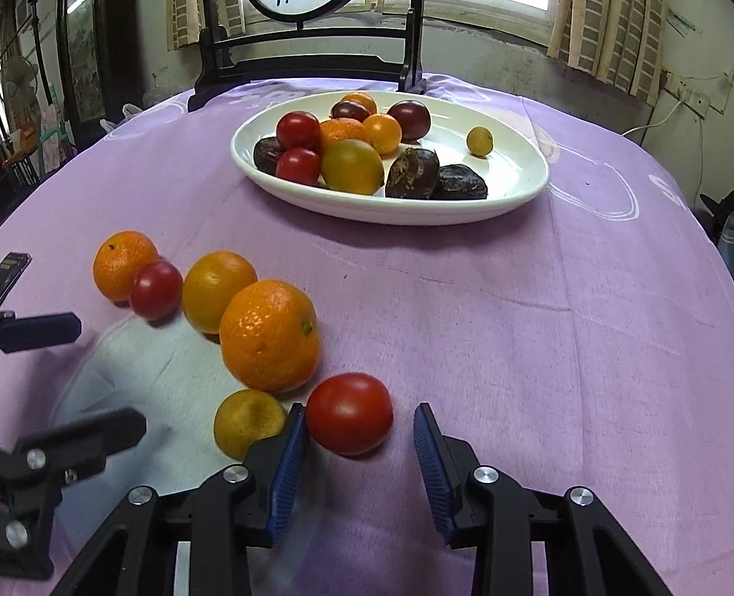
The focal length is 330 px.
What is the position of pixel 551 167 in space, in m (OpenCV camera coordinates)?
(0.181, -0.133, 0.272)

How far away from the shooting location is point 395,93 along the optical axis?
1.053 feet

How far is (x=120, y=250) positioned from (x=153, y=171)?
0.576 feet

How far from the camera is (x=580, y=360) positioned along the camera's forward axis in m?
0.141

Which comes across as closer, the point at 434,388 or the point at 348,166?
the point at 434,388

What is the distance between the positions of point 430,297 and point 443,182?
0.070 m

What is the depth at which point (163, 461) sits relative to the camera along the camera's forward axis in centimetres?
10.5

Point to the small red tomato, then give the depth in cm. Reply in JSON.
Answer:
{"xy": [348, 413], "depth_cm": 10.2}

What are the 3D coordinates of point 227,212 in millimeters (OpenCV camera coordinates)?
(-97, -61, 211)

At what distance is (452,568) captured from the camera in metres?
0.084

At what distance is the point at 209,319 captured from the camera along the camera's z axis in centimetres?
12.8

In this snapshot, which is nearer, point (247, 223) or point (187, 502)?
point (187, 502)

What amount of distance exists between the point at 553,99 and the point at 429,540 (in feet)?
3.689

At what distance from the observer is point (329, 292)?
16.6 cm

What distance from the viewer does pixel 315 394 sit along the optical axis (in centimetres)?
11.0

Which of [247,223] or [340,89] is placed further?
[340,89]

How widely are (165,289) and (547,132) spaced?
42.9cm

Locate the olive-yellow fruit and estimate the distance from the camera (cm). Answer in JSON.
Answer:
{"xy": [249, 423], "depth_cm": 9.8}

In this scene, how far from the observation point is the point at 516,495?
6.4 cm
